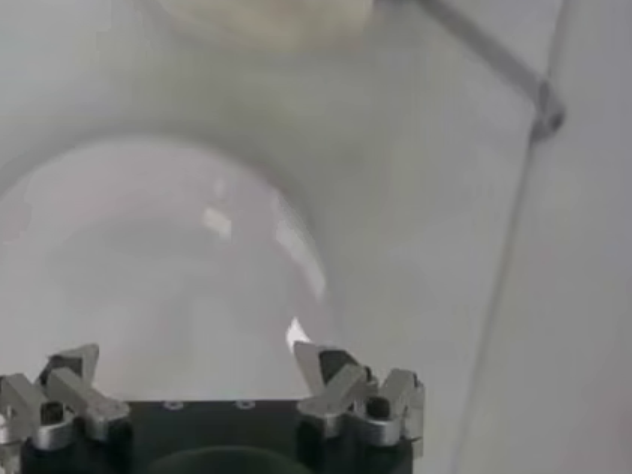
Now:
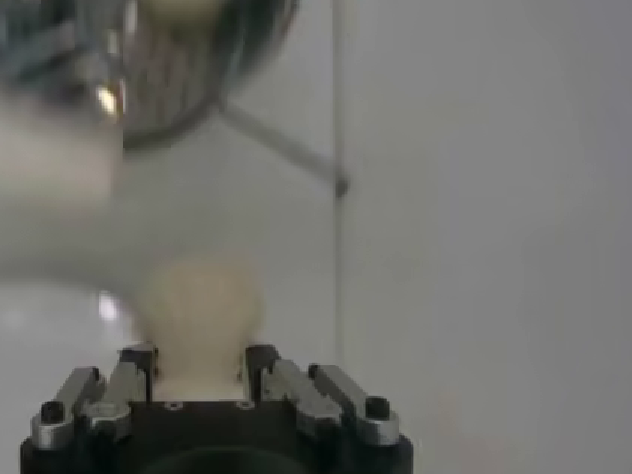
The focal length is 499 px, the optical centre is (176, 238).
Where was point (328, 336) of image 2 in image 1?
[490, 285]
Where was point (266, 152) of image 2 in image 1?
[469, 59]
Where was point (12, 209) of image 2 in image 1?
[185, 58]
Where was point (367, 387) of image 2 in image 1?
[520, 353]
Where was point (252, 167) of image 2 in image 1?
[450, 73]
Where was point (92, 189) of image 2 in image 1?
out of view
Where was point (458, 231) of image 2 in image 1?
out of view
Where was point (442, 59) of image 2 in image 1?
out of view
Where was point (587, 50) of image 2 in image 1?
out of view
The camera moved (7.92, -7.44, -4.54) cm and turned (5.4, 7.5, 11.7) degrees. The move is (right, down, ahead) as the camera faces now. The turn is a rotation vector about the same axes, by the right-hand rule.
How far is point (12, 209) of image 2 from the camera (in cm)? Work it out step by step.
Match in image 1: (185, 58)
Lens distortion: small
Corrected for the turn = (185, 58) rotated by (-5.4, -7.5, -11.7) degrees = (89, 116)
Parallax in y = 116 - 209 = -93 px
Pixels from centre = 116 - 238 = -122 px
Depth = (focal length · move down - pixels from centre · move ahead) / parallax = (499 · (-7.44) - (-122) · (-4.54)) / (-93) = (-3712.56 - 553.88) / (-93) = -4266.44 / (-93) = 45.9 cm
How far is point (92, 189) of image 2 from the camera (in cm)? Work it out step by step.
Match in image 1: out of view, so can't triangulate
Depth ≈ 29.3 cm
